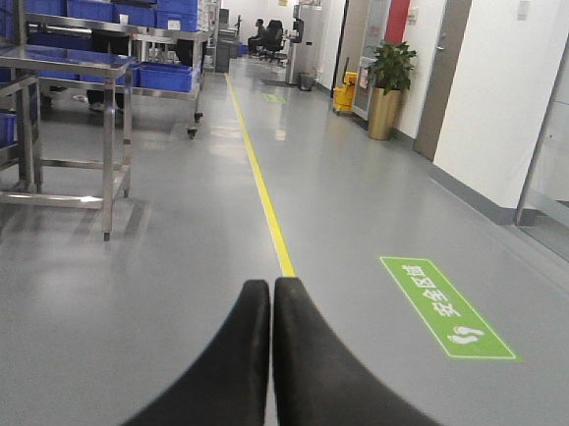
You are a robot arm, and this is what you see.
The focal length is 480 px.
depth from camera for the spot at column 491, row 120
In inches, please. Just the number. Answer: 125.4
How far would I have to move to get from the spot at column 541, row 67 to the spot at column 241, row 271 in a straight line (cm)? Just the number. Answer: 206.7
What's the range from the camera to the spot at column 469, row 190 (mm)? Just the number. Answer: 3385
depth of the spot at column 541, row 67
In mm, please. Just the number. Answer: 2758
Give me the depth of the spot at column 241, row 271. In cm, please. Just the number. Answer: 208.1
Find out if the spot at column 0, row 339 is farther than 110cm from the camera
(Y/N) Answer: Y
